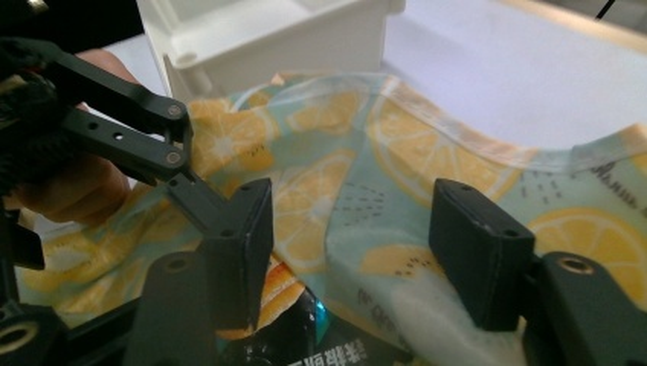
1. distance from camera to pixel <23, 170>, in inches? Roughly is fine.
5
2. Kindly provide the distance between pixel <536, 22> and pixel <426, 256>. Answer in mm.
358
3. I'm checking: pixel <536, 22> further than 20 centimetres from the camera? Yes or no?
Yes
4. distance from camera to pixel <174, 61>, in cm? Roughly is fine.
23
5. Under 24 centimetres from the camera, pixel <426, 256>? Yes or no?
Yes
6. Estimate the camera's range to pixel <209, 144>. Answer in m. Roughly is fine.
0.16
